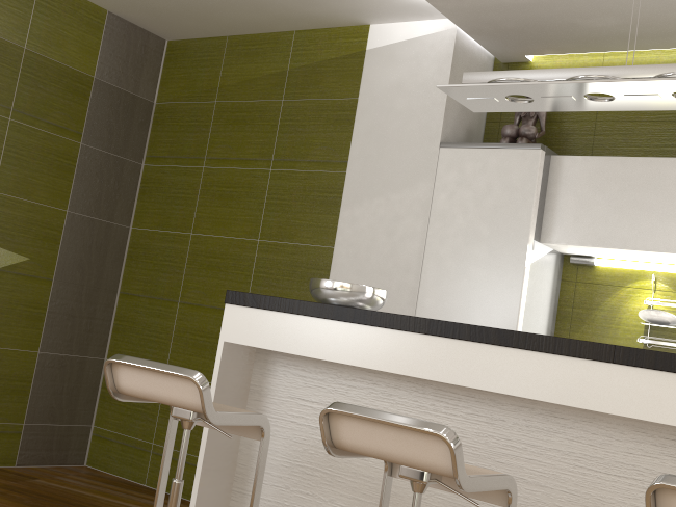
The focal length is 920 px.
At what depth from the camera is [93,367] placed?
565cm

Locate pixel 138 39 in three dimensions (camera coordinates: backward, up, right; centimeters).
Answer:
(-572, 135, -126)

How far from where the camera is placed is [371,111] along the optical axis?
4.96 m

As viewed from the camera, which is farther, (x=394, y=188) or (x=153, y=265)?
(x=153, y=265)

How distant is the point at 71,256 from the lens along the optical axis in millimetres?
5427

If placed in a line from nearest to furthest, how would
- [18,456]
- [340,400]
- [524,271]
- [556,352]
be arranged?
[556,352] → [340,400] → [524,271] → [18,456]

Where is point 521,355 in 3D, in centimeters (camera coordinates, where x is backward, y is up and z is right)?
(-287, -31, 56)

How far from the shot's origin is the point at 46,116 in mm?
5179

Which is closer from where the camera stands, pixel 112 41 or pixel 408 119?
pixel 408 119

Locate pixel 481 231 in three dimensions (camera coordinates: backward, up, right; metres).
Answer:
(-4.50, 0.11, 0.69)

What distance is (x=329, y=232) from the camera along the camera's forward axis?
498 cm

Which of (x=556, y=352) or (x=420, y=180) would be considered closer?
(x=556, y=352)

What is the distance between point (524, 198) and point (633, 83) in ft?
4.64

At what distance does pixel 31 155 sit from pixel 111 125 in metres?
0.63

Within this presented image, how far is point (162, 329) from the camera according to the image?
5515 mm

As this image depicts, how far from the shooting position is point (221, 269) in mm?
5343

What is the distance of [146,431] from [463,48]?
2849 millimetres

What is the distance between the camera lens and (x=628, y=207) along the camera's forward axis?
427 cm

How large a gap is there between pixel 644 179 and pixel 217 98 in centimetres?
258

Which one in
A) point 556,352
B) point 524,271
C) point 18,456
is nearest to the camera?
point 556,352

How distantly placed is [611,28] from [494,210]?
1011mm

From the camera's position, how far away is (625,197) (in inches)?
169

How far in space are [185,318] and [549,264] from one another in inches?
83.8
